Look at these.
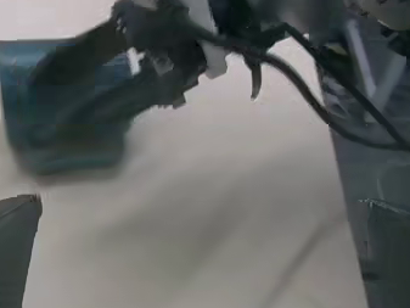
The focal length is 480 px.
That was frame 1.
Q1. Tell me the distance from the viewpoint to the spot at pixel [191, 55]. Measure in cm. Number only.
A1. 28.2

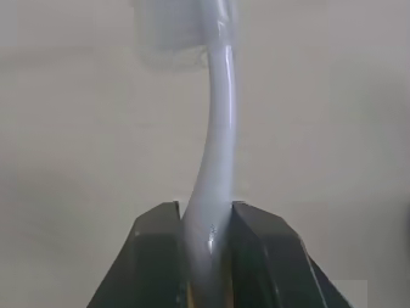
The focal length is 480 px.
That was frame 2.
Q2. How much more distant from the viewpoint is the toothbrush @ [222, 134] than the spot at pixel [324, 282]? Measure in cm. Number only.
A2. 3.5

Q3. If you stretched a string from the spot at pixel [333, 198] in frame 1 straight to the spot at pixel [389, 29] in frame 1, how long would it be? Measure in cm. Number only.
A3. 12.1

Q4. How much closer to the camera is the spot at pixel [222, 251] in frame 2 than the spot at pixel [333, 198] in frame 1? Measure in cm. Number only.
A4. 27.1

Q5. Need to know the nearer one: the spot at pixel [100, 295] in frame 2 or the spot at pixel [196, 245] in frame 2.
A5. spot at pixel [100, 295] in frame 2

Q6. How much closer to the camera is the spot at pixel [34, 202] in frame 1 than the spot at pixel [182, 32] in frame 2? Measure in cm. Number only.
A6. 2.7

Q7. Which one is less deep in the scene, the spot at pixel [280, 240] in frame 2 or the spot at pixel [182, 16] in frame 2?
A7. spot at pixel [280, 240] in frame 2

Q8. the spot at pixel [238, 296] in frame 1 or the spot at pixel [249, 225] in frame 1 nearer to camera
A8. spot at pixel [238, 296] in frame 1

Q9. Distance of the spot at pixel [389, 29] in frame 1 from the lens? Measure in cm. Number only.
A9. 31.0

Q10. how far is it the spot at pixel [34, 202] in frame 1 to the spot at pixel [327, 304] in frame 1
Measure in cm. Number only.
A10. 23.4

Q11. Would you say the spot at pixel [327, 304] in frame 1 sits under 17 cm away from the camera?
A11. No

